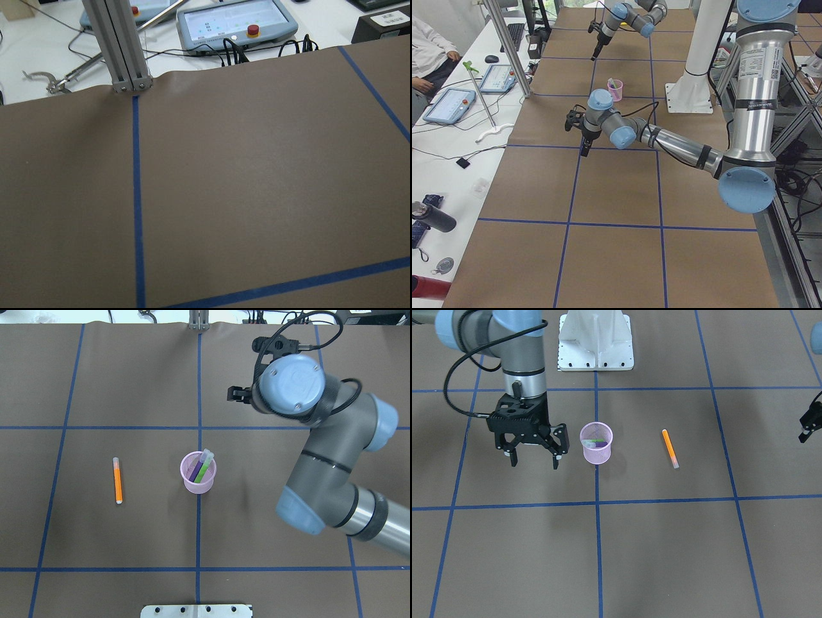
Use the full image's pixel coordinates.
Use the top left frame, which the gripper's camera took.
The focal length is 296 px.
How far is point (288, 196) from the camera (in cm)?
38.8
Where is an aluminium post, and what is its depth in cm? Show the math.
Pixel: (121, 45)
Opposite edges: (100, 48), (138, 37)
Size in pixels = √((138 − 100)² + (48 − 37)²) = 40 px
Real size ≈ 6.3 cm
Distance = focal length × real size / size in pixels = 296 × 6.3 / 40 = 46.6 cm
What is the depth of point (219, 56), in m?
0.744
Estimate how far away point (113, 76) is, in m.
0.509
